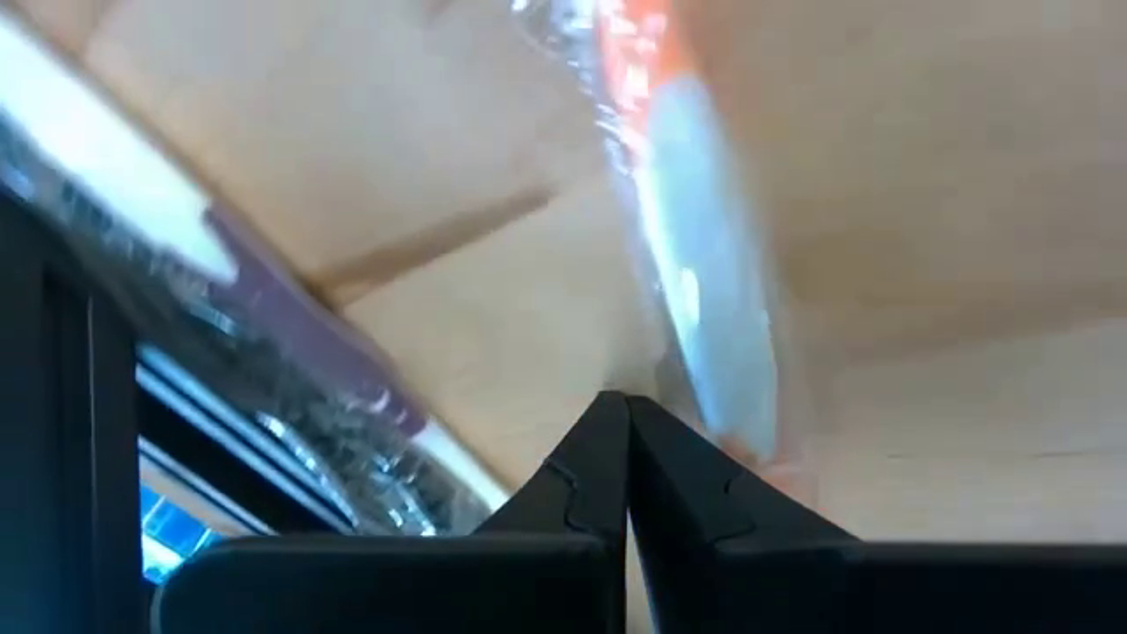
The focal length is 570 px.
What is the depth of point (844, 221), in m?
0.067
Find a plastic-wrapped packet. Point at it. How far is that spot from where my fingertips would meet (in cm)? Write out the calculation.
Where the fingertips would meet: at (619, 421), depth ≈ 11.0 cm
Plastic-wrapped packet: at (617, 41), depth ≈ 6.2 cm
Forward = object depth - fingertip depth = 6.2 - 11.0 = -4.8 cm
Right of the fingertips ≈ -0.5 cm
Down from the fingertips ≈ -5.0 cm
Distance = sqrt(forward^2 + right^2 + down^2) = sqrt((-4.8)^2 + (-0.5)^2 + (-5.0)^2) = 6.9 cm
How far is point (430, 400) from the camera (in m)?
0.116
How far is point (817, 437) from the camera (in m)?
0.092
